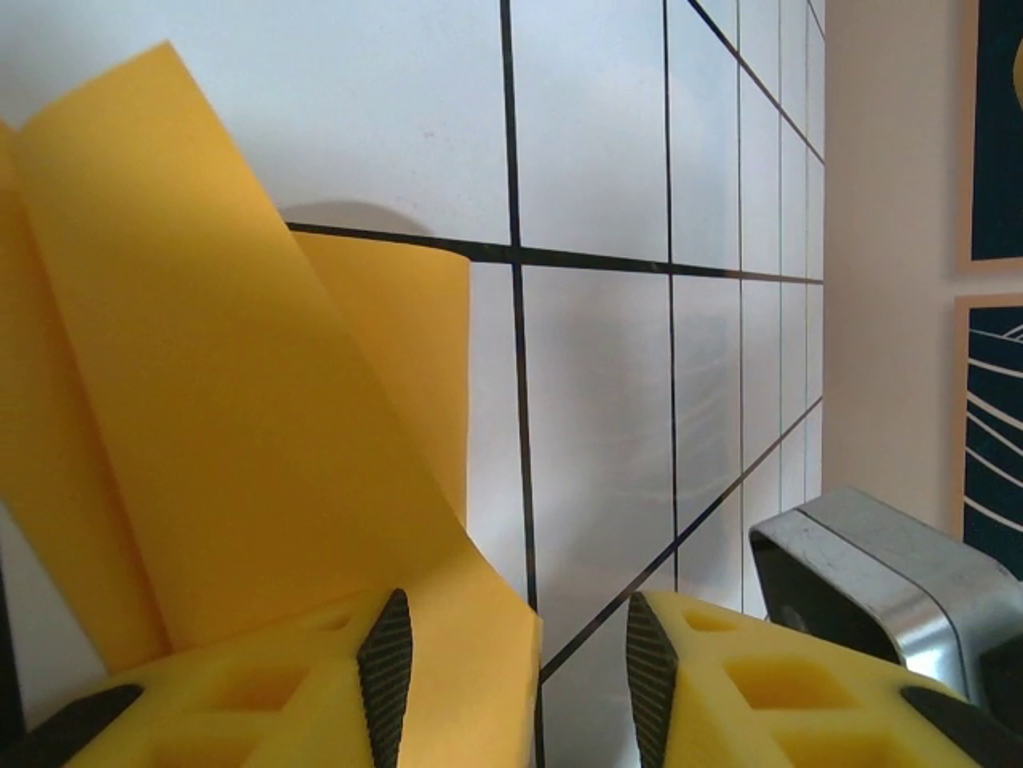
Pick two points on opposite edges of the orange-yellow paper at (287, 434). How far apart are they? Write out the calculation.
Physical size ≈ 3.7 cm
Opposite edges: (133, 529), (376, 380)
Apparent size = √((376 − 133)² + (529 − 380)²) = 285 px
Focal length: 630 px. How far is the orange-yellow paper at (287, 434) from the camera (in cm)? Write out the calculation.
Distance from the camera = focal length × physical size ÷ apparent size = 630 × 3.7 ÷ 285 = 8.2 cm
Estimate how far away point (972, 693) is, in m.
0.094
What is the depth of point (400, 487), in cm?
10.1
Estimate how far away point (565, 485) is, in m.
0.160
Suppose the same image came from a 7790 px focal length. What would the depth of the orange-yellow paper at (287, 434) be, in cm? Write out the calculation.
Distance from the camera = focal length × physical size ÷ apparent size = 7790 × 3.7 ÷ 285 = 101.1 cm
